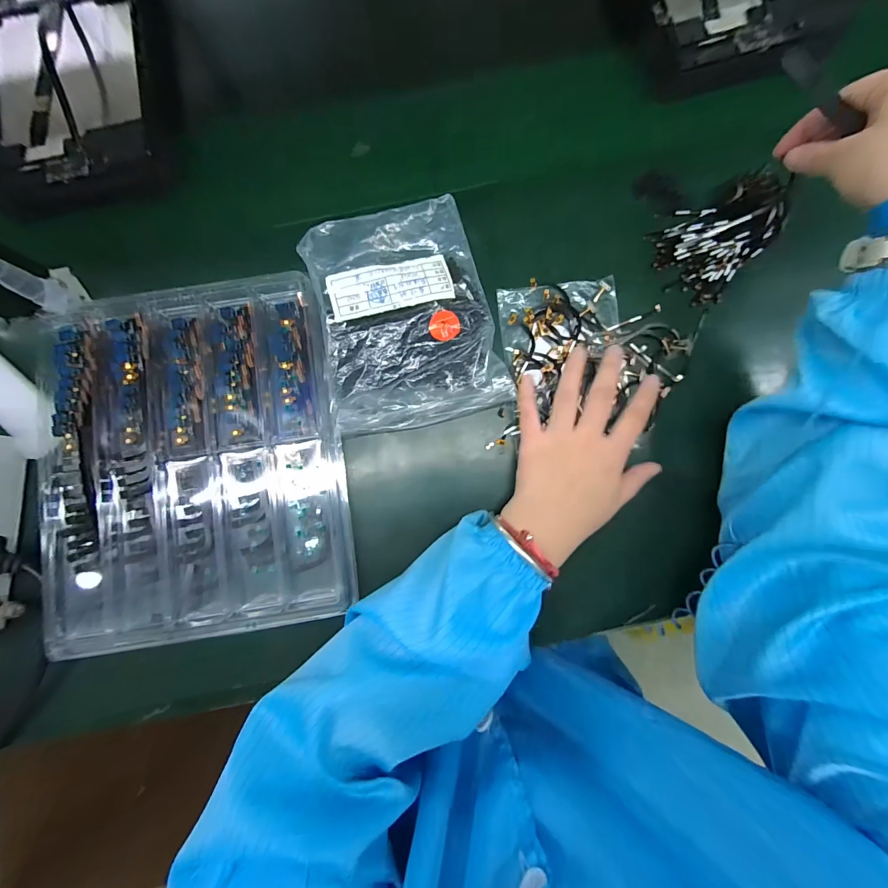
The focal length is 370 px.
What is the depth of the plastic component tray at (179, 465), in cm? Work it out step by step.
Endpoints: (196, 286), (196, 640)
Actual span ≈ 27.6 cm
Apparent span = 640 - 286 = 354 px
Distance = focal length * actual span / apparent span = 370 * 27.6 / 354 = 28.8 cm
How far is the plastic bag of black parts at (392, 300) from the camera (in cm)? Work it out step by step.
Endpoints: (380, 210), (430, 424)
Actual span ≈ 17.8 cm
Apparent span = sqrt((430 - 380)^2 + (424 - 210)^2) = 220 px
Distance = focal length * actual span / apparent span = 370 * 17.8 / 220 = 29.9 cm
